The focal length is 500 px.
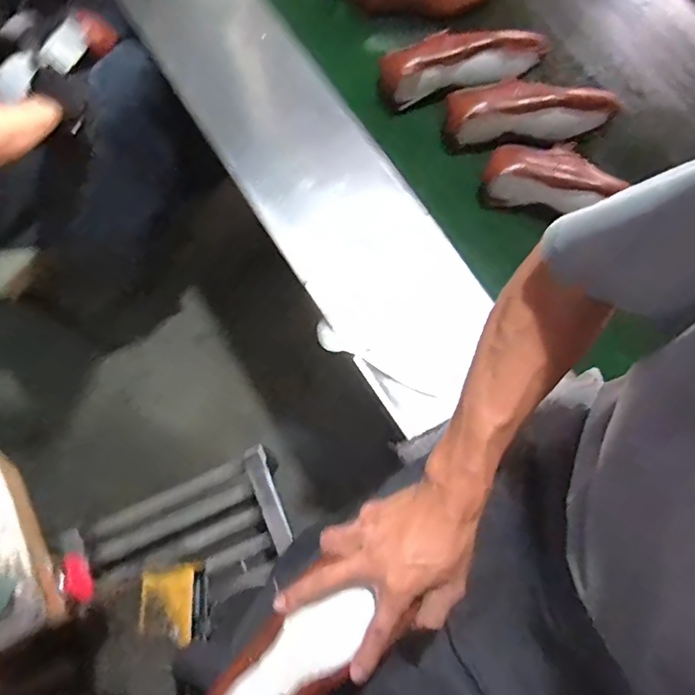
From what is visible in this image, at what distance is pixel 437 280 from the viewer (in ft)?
2.531

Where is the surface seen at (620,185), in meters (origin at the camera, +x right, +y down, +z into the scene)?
(0.410, -0.244, 0.755)

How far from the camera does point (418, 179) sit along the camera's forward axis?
2.963 feet

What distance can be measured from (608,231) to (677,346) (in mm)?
82

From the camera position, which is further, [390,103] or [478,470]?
[390,103]

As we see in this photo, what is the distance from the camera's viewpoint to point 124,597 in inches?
38.85

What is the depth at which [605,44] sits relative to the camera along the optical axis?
3.183 ft

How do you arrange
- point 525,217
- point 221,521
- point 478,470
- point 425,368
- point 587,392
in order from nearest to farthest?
1. point 478,470
2. point 587,392
3. point 425,368
4. point 525,217
5. point 221,521

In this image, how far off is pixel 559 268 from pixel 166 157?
2.815 feet

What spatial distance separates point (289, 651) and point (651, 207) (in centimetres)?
46.4

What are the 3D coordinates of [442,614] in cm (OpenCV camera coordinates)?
(8.2, 22.8, 42.7)

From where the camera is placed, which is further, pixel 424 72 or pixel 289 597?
pixel 424 72

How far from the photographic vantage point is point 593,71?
0.886 m

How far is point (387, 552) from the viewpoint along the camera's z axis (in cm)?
41.8

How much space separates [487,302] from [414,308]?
0.356 ft

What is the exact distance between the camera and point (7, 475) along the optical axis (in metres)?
0.638

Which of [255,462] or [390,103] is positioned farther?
[255,462]

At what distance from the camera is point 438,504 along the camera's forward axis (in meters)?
0.421

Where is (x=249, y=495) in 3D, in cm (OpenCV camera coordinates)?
(-21.1, 32.0, 108.5)

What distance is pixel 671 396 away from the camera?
0.297 m

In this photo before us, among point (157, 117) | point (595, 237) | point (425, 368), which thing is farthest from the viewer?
point (157, 117)

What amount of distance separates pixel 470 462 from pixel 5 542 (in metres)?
0.547

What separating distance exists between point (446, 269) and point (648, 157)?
396mm
